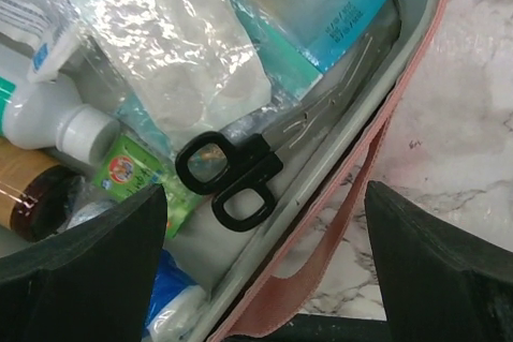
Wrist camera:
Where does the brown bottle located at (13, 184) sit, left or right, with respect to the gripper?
Left.
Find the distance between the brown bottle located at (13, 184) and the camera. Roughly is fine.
216 mm.
